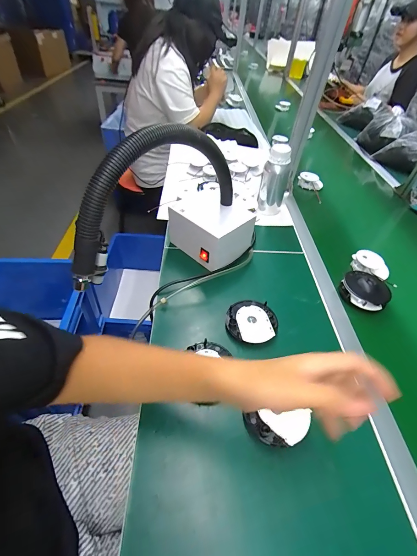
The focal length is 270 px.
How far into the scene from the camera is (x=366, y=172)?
4.094 ft

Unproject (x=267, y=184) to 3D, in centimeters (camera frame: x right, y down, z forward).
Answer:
(16.3, -25.7, 74.0)

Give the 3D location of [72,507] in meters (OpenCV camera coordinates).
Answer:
(-0.214, 0.361, 0.425)

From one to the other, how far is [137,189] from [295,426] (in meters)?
1.281

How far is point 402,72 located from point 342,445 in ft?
6.941

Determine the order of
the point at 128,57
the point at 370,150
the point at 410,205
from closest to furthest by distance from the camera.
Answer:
the point at 410,205
the point at 370,150
the point at 128,57

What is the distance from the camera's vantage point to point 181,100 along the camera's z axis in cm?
103.9

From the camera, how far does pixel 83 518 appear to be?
0.429 meters

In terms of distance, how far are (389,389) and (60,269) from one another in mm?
867

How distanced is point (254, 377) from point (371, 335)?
75.6 centimetres

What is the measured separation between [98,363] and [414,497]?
42.9 centimetres

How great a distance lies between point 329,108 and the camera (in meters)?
1.635

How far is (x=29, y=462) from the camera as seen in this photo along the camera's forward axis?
426 mm

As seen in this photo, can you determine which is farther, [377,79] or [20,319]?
[377,79]

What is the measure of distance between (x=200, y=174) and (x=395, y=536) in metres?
0.906

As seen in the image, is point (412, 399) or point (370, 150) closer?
point (412, 399)

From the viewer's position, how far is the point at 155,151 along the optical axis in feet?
3.846

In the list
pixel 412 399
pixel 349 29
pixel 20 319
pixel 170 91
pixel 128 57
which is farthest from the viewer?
pixel 128 57

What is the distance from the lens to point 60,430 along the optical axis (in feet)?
1.704

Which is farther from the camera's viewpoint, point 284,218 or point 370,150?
point 370,150

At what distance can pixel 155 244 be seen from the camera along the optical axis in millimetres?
1402

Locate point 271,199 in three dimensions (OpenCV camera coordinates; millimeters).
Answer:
(181, -225, 771)

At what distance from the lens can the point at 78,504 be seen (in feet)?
1.419
